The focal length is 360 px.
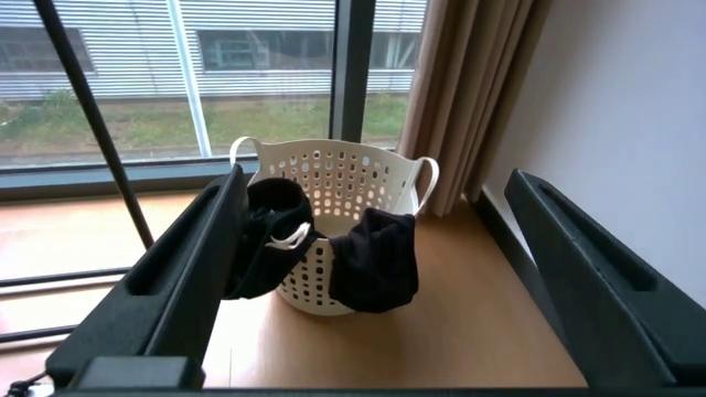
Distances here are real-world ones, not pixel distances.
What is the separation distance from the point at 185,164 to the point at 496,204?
1.07 m

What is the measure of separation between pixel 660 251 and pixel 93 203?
151.0cm

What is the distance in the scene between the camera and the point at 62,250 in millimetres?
1005

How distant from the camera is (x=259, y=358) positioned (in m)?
0.82

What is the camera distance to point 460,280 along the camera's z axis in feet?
3.40

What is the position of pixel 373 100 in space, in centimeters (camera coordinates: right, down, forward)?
(7.8, -33.7, 122.6)

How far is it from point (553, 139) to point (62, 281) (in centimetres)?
134.3

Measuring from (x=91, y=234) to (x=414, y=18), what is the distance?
1.16 metres

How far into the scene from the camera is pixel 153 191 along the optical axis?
1.22 m

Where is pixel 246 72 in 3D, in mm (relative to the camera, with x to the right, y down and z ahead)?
(-325, -397, 1114)

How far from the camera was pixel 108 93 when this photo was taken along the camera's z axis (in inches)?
42.00

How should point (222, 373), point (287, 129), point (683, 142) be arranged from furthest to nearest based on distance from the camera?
point (287, 129) → point (222, 373) → point (683, 142)

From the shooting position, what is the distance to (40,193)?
113.1cm

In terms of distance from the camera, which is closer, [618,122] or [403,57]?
[618,122]

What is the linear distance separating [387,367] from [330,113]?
827 mm

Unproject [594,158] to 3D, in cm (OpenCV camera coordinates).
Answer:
(56.1, -9.5, 81.9)

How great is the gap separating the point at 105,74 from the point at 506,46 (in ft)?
3.65

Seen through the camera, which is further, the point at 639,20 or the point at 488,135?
the point at 488,135

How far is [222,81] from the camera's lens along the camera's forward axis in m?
1.12

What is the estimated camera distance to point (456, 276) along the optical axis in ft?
3.44

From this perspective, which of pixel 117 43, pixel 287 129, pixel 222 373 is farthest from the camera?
pixel 287 129

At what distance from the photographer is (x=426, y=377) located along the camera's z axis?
0.82m

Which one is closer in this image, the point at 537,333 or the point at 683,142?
the point at 683,142
